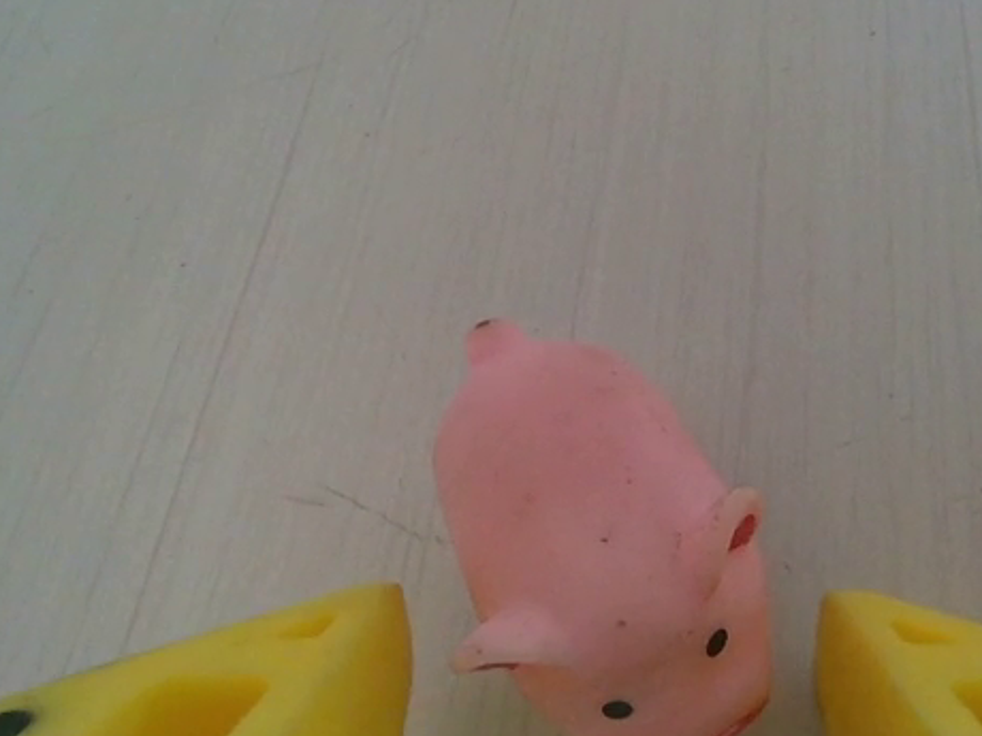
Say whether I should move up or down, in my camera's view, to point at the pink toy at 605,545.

up

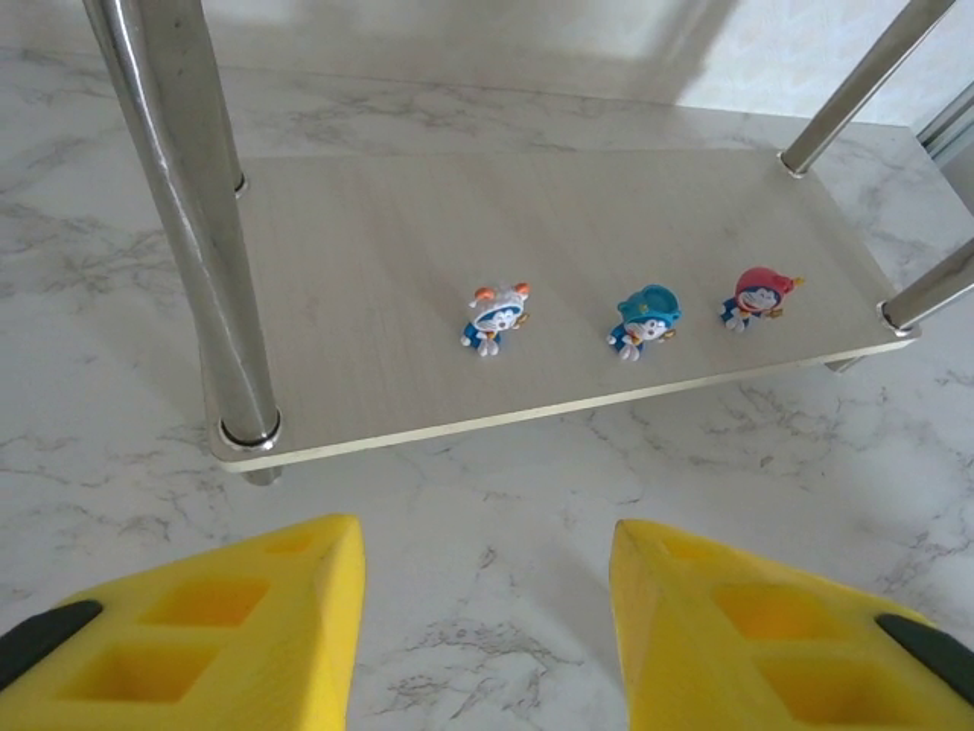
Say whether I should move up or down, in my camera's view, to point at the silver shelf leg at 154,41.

up

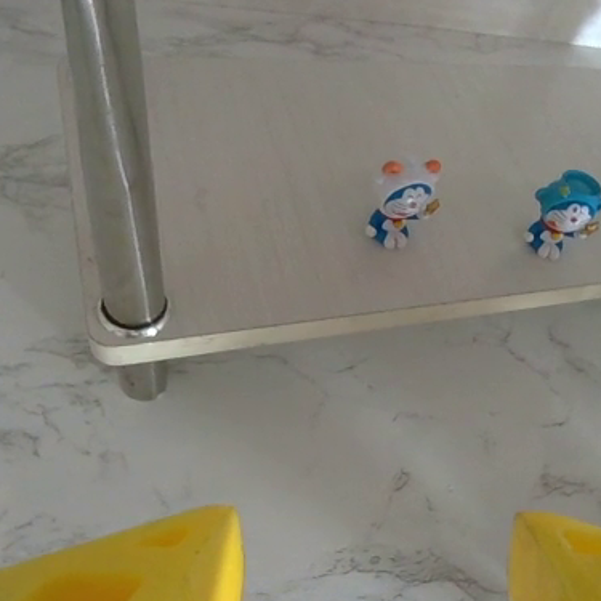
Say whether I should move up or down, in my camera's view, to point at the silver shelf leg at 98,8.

up

